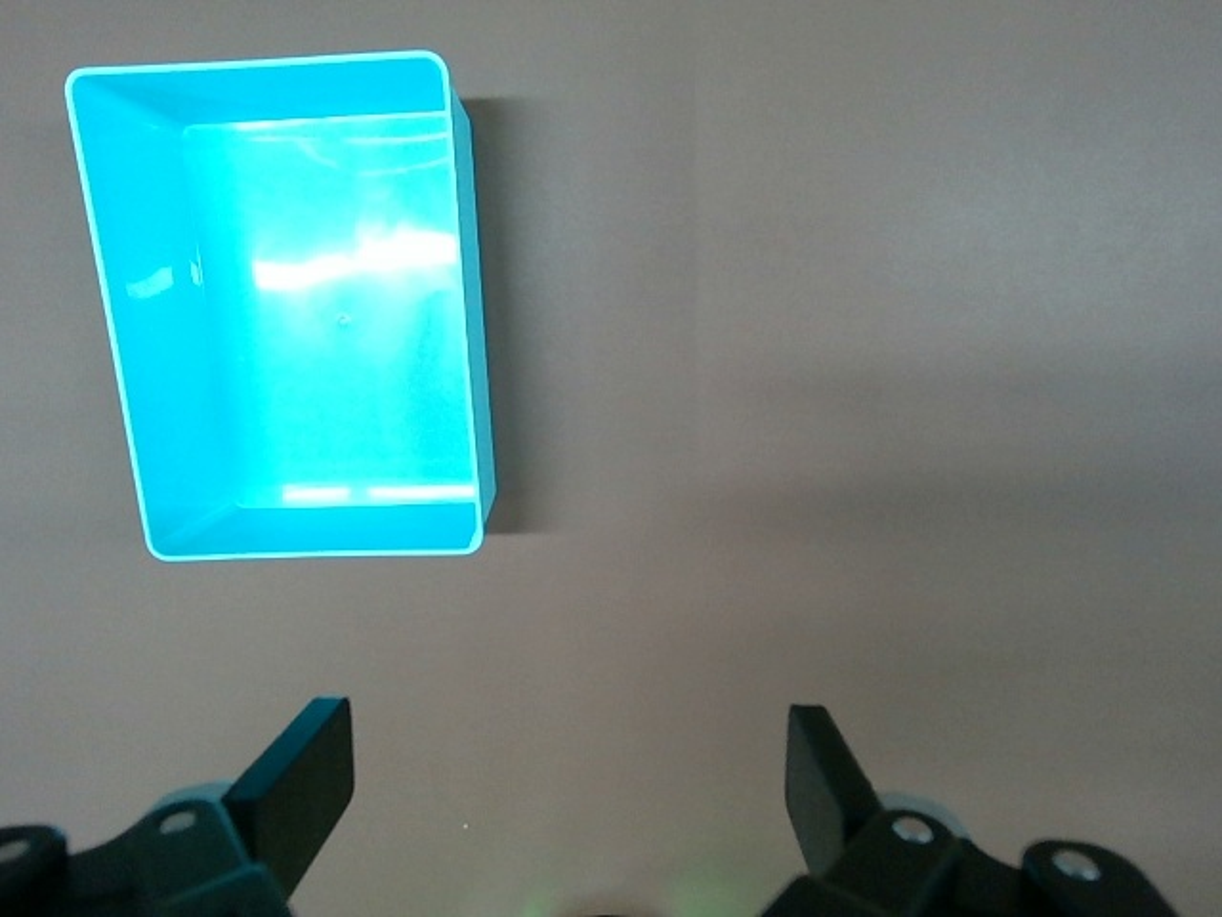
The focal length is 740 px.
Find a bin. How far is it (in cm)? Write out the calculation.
Location: (134, 404)
Opposite edges: (266, 60), (297, 556)
Apparent span = √((297 - 266)² + (556 - 60)²) = 497 px
True span ≈ 32.2 cm
Depth = focal length · true span / apparent span = 740 · 32.2 / 497 = 47.9 cm
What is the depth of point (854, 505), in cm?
60.1
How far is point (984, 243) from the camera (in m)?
0.555
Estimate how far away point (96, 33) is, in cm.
54.0
